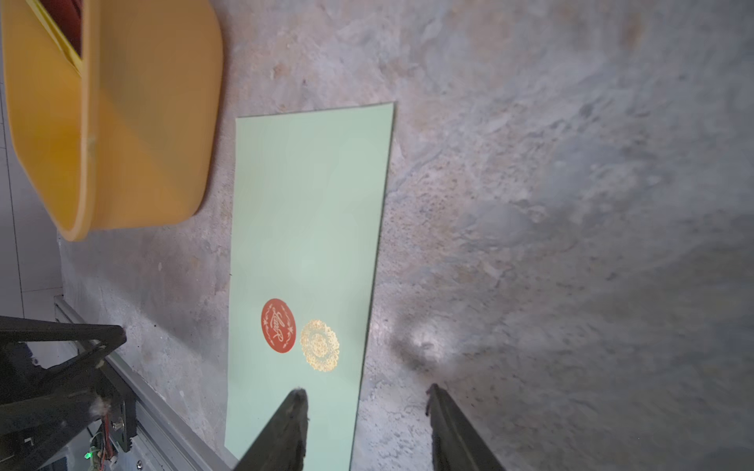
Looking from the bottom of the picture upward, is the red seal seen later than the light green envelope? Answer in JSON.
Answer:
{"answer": "no"}
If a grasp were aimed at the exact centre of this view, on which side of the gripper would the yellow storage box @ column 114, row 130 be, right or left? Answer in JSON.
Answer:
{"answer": "left"}
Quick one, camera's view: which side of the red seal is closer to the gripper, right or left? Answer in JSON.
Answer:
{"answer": "right"}
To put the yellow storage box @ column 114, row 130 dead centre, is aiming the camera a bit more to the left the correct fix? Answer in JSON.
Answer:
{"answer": "yes"}
